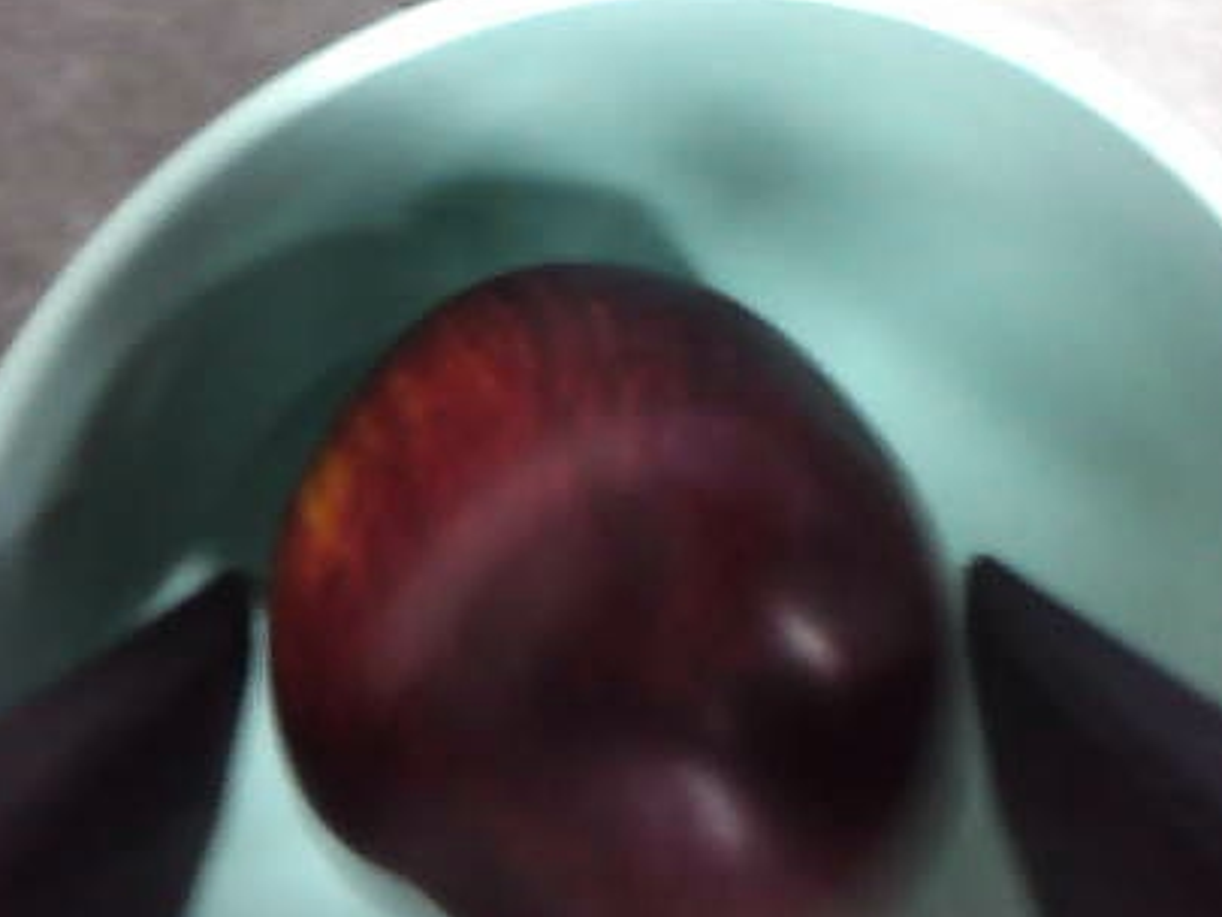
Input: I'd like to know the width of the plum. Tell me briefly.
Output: The width across the plum works out to 53 mm.
